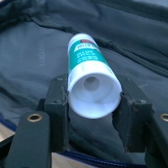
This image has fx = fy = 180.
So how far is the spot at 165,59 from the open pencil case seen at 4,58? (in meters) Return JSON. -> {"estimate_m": 0.152}
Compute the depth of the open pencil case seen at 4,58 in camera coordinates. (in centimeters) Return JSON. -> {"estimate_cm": 17.5}
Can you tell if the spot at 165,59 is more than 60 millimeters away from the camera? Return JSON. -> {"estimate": true}
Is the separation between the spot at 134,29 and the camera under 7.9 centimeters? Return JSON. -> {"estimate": false}
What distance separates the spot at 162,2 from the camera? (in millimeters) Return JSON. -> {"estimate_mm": 140}
